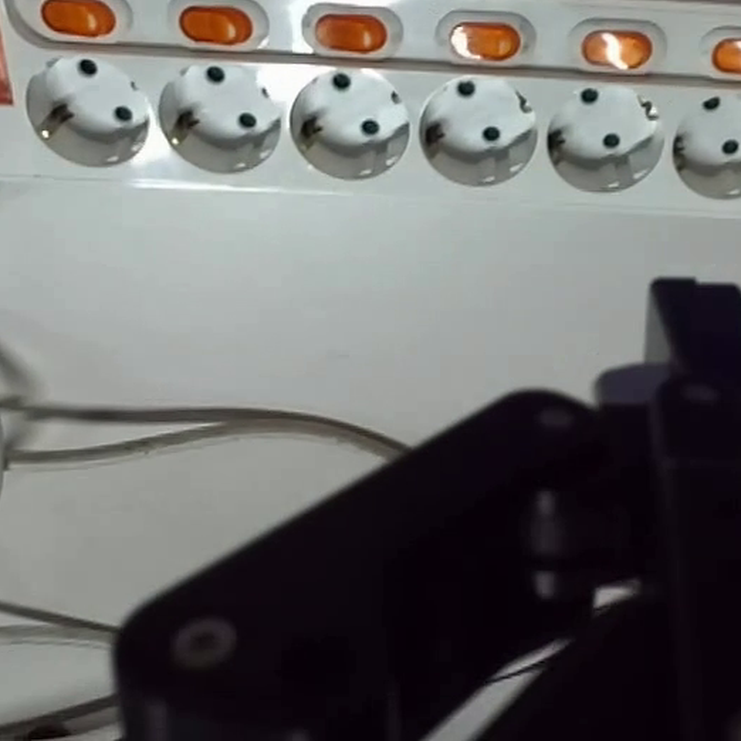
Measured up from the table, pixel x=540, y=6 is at 34 millimetres.
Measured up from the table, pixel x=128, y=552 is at 0 millimetres.
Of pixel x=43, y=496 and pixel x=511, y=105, pixel x=511, y=105 is higher.
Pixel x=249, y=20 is 35 millimetres above the table.
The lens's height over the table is 350 millimetres.
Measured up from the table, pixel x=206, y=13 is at 36 millimetres.
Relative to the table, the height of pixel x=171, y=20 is 35 millimetres.
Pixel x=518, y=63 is 34 millimetres above the table.
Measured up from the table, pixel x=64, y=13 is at 36 millimetres.
